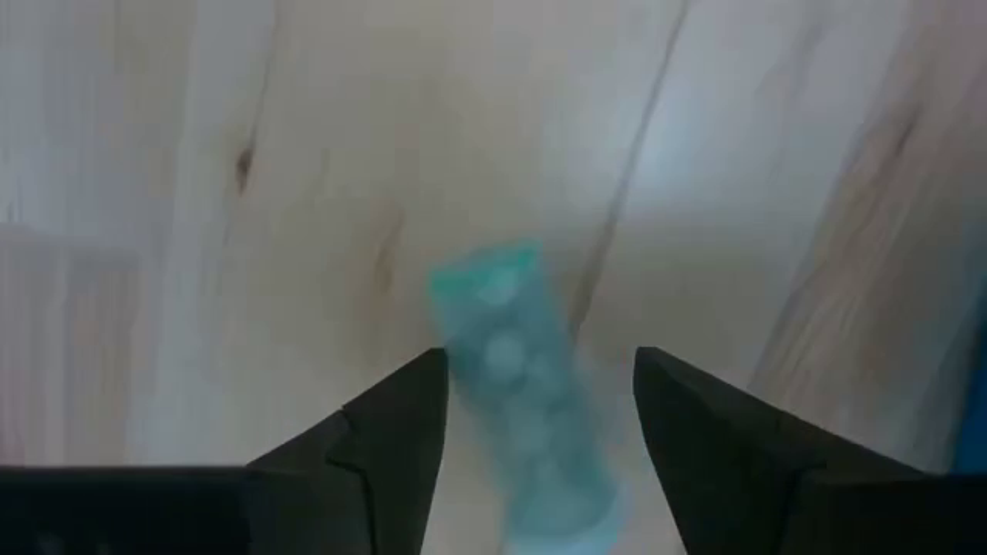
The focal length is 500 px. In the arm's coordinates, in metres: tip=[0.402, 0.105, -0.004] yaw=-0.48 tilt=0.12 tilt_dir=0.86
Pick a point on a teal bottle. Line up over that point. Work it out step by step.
Teal bottle: pixel (517, 390)
Where the gripper would land: (541, 358)
Error right in the picture ≈ -0.005 m
Error up in the picture ≈ -0.008 m
Picture right, in the arm's axes = (cos(yaw), sin(yaw)) = (cos(-0.48), sin(-0.48)) = (0.887, -0.462)
Picture up, in the arm's axes = (-sin(yaw), cos(yaw)) = (0.462, 0.887)
Move = error right * picture right + error up * picture up = -0.005 * (0.887, -0.462) + (-0.008) * (0.462, 0.887) = (-0.008, -0.005) m
Target = tip + move = (0.402, 0.105) + (-0.008, -0.005) = (0.394, 0.100) m
Length of the move = sqrt((-0.008)^2 + (-0.005)^2) = 0.009 m
Lined up already (within 0.02 m)? 0.009 < 0.02, so yes
